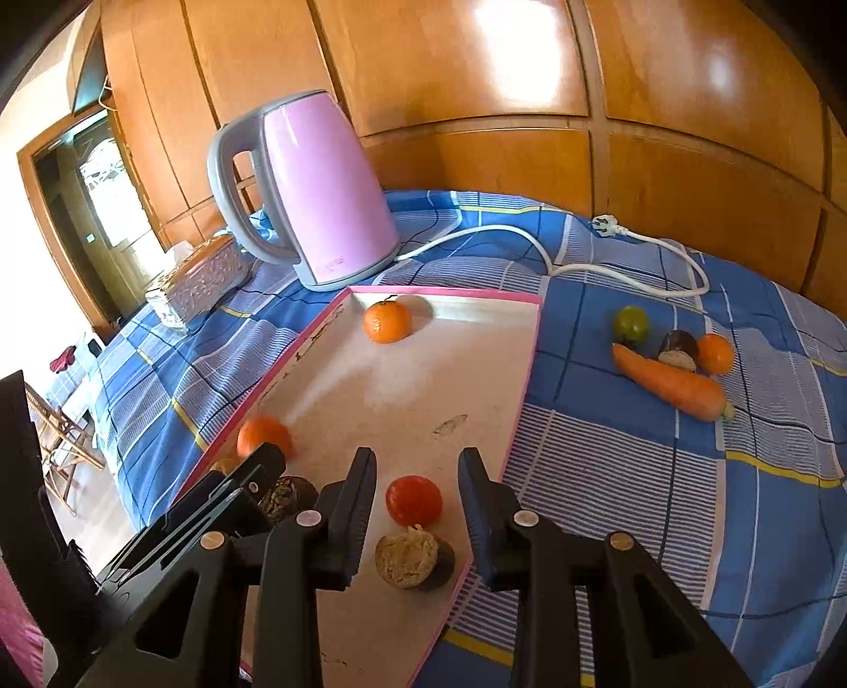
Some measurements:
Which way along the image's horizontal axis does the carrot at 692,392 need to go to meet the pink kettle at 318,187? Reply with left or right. Left
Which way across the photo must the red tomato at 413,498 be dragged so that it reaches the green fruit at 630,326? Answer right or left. Right
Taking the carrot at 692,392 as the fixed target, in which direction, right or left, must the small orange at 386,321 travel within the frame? Right
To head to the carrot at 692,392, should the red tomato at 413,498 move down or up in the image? Up
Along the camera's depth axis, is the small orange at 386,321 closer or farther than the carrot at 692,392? Farther
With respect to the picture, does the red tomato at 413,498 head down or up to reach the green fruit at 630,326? Up
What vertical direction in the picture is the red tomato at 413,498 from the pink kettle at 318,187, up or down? Down
